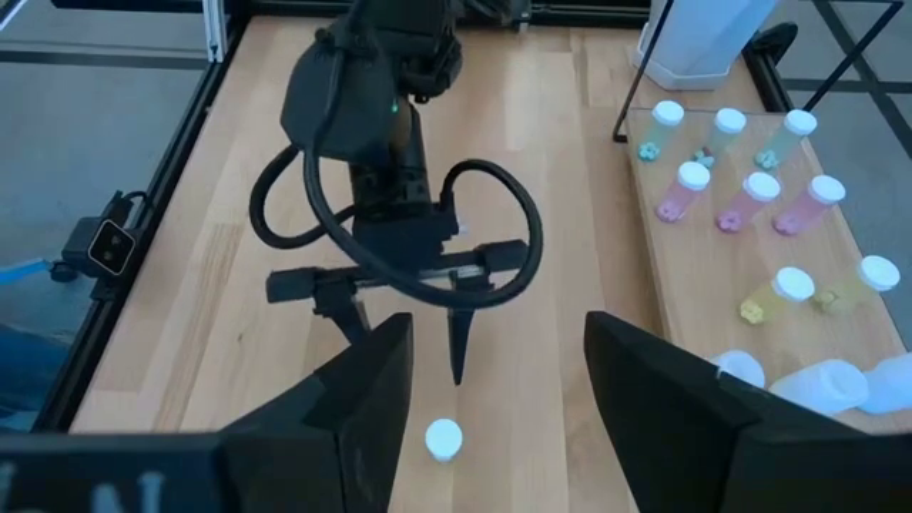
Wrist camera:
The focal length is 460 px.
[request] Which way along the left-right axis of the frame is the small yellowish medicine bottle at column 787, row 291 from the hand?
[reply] Right.
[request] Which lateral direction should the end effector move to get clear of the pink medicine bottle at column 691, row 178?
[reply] Left.
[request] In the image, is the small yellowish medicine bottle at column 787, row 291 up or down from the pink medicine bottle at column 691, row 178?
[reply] Down.
